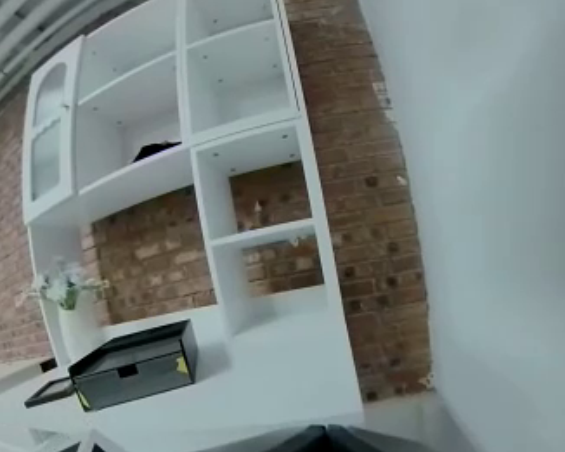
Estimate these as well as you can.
**Please estimate how far the low black box at x=132, y=362 lies from pixel x=160, y=156.**
It comes to 20.0 inches.

**The low black box at x=132, y=362 is it farther from camera than pixel x=489, y=212? True or false?**
false

**How far does pixel x=227, y=432 sit from pixel x=486, y=442?**
25.0 inches

**Order pixel x=468, y=118 and pixel x=160, y=156 by distance to the camera: which is closest?**
It looks like pixel x=468, y=118 is nearer.

**Pixel x=227, y=432 or pixel x=243, y=267: which one is farther away from the camera?**
It's pixel x=243, y=267.

